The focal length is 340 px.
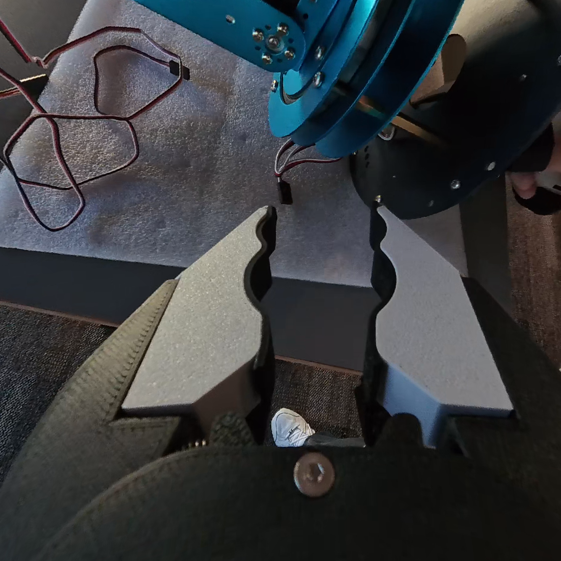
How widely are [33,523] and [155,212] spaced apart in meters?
0.168

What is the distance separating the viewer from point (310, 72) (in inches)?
5.10

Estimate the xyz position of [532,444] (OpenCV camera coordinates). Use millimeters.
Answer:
(43, 27, 55)

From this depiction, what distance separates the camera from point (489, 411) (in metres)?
0.061

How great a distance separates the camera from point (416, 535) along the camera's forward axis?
0.047 metres

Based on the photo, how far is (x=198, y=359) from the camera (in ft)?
0.254

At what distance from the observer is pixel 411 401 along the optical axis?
0.067m

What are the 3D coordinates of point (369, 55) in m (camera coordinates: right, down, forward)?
(0.033, -0.081, 0.108)

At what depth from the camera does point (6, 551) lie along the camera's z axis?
0.188 feet

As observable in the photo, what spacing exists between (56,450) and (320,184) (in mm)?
189

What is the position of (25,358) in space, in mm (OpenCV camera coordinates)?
(-746, 215, 1180)

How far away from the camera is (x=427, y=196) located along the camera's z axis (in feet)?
0.497

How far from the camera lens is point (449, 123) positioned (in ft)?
0.470

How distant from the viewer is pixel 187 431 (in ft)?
0.228
